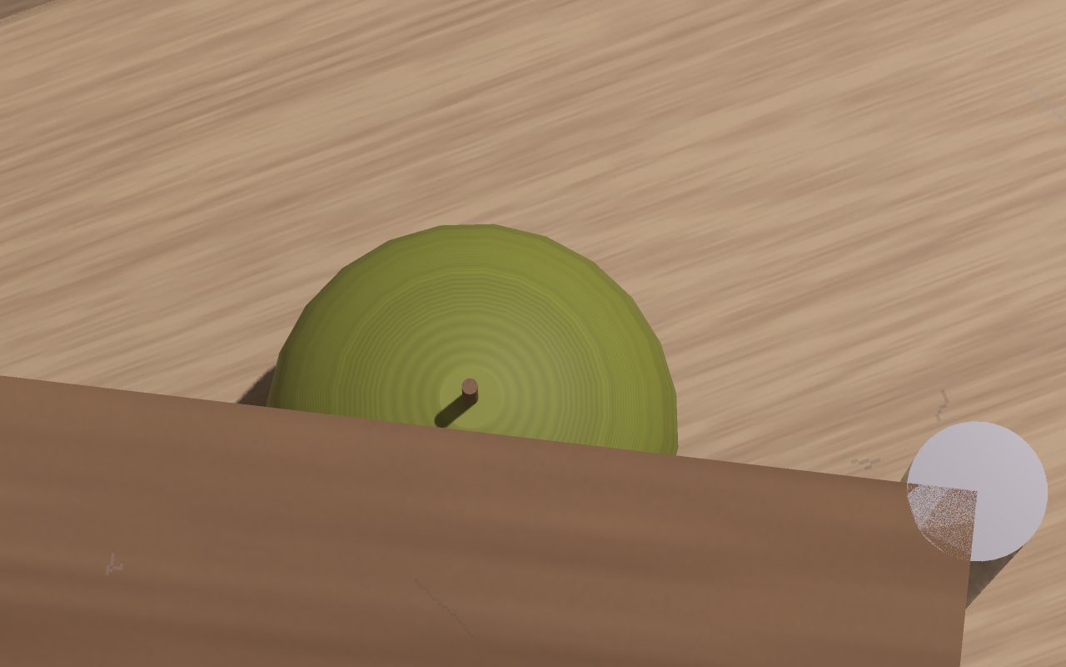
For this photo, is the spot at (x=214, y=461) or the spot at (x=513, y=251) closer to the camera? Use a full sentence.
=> Depth-wise, of the spot at (x=214, y=461) and the spot at (x=513, y=251), the nearer is the spot at (x=214, y=461).
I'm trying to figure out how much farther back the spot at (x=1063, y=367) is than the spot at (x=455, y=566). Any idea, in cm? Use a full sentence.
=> The distance from the camera to the spot at (x=1063, y=367) exceeds that to the spot at (x=455, y=566) by 32.3 cm.
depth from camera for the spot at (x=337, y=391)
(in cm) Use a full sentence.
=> From where the picture was taken, the spot at (x=337, y=391) is about 64.6 cm away.
